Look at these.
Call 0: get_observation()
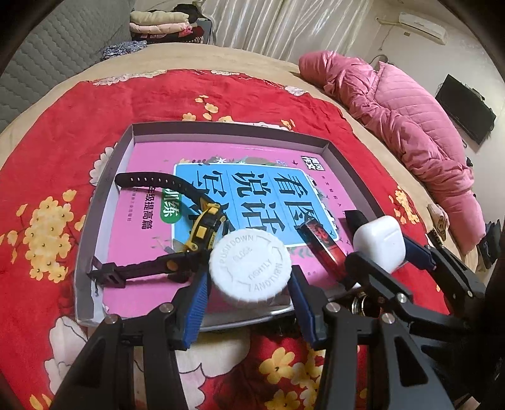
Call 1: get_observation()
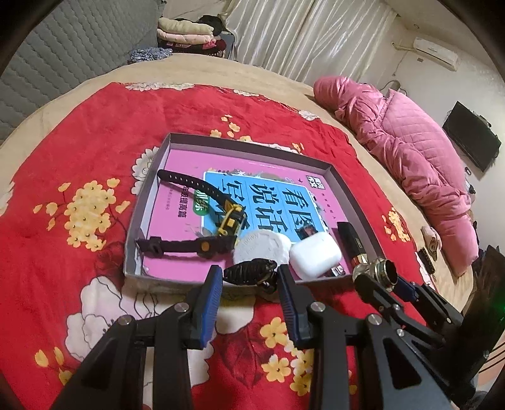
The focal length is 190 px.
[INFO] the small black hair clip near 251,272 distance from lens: 11.8 cm.
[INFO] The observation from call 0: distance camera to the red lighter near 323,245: 17.3 cm.
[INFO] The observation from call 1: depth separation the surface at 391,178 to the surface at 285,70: 144.5 cm.
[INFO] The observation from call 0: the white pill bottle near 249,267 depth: 10.6 cm.
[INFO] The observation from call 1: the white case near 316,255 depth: 19.5 cm.
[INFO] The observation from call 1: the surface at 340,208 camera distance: 31.0 cm.
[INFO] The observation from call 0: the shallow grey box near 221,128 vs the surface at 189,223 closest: The surface at 189,223.
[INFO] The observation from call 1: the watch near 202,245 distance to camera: 16.7 cm.
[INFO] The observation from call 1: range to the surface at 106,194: 18.3 cm.
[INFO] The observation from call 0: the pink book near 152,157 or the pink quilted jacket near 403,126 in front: The pink book.
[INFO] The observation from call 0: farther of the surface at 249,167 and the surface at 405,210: The surface at 405,210.
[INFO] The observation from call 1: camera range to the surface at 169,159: 25.9 cm.
